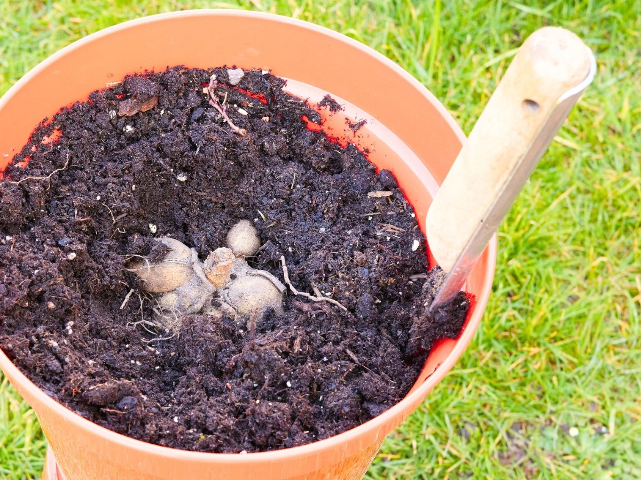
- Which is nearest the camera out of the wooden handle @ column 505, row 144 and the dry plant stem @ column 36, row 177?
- the wooden handle
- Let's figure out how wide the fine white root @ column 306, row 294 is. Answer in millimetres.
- approx. 2 millimeters
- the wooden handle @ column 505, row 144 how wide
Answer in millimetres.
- approx. 30 millimeters
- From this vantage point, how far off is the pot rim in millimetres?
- approx. 455 millimeters
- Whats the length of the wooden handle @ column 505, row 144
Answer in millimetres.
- approx. 114 millimeters
